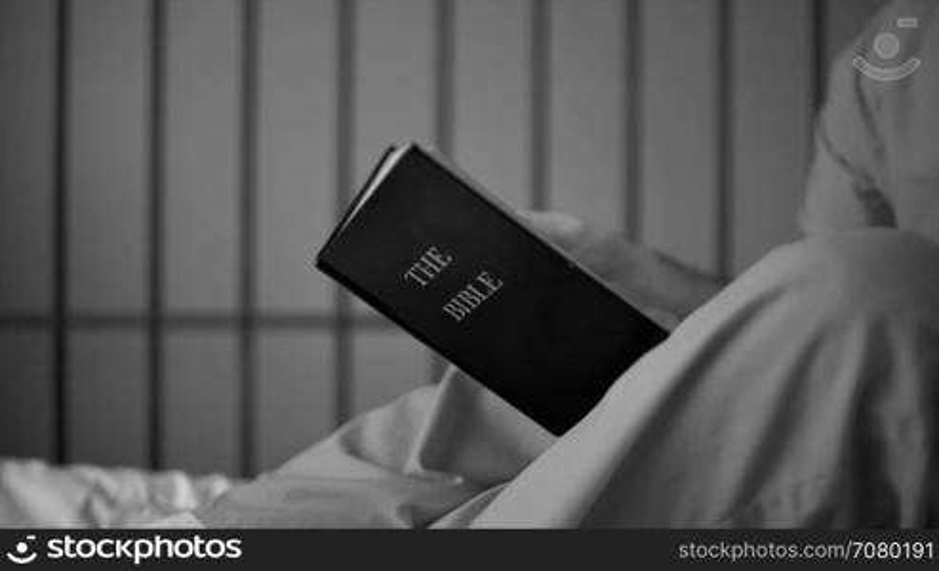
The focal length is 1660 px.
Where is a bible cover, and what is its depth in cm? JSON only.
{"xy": [484, 290], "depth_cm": 94.3}
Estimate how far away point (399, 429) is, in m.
1.102
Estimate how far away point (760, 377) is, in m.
0.798
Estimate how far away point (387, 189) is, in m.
0.932
